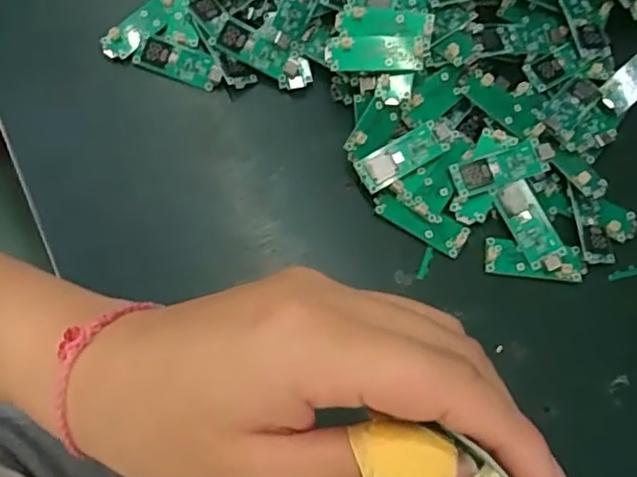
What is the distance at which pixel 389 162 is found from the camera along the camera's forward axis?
1.066ft

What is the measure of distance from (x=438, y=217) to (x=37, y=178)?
0.692 feet

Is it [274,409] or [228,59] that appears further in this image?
[228,59]

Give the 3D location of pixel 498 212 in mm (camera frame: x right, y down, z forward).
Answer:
(93, -14, 324)

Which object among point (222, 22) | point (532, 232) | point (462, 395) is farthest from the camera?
point (222, 22)

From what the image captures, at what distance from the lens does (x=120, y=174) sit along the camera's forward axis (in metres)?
0.338

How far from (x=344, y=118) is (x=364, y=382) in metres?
0.226

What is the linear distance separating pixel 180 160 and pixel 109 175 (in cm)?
3.9

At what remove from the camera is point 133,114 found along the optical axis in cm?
35.0

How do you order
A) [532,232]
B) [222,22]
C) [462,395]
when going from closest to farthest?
[462,395] < [532,232] < [222,22]

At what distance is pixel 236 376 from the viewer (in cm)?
15.1

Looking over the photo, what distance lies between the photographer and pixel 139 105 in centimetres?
35.2

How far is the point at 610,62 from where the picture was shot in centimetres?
35.7

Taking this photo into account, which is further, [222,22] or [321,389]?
[222,22]

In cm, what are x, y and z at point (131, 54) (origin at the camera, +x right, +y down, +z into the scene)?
(-10.6, -10.4, 35.4)

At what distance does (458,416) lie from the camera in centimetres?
14.4

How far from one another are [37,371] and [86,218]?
6.37 inches

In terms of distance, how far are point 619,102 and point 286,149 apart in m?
0.190

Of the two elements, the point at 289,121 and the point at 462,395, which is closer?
the point at 462,395

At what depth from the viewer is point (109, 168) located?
0.339m

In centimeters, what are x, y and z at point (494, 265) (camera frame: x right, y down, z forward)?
(9.0, 1.4, 32.0)

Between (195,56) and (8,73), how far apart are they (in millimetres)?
104

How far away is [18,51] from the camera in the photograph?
1.165 feet
